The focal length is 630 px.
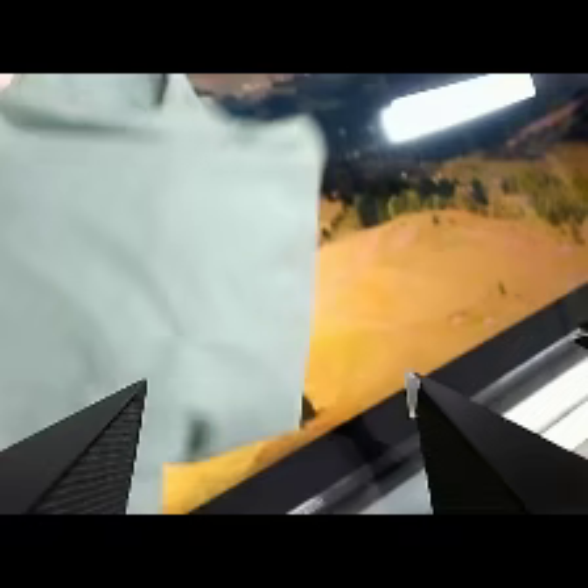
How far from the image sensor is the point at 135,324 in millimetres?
437

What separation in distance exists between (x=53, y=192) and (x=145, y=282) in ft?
0.279

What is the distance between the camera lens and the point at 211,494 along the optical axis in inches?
4.42

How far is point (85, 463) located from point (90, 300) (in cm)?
32.7

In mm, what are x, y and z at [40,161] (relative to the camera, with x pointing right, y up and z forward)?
(-157, 95, 421)

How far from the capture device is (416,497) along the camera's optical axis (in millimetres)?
548

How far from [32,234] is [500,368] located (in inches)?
18.53

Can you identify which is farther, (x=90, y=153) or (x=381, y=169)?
(x=381, y=169)

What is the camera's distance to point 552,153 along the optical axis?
0.723 meters

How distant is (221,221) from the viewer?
1.563 feet

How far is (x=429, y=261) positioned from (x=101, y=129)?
33.9 cm

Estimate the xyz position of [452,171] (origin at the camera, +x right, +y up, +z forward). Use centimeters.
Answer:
(18.2, 13.5, 64.8)

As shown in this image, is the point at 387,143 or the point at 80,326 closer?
the point at 80,326

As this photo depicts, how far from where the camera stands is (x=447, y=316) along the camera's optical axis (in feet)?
2.059

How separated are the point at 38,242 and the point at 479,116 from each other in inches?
18.94

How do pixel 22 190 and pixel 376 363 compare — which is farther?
pixel 376 363

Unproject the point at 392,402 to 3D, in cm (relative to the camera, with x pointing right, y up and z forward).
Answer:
(10.9, -9.2, 58.5)

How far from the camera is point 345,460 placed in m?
0.555

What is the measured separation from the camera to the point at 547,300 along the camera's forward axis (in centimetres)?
69.6

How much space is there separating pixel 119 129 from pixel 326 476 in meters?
0.329

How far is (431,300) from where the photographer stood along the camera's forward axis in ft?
2.033
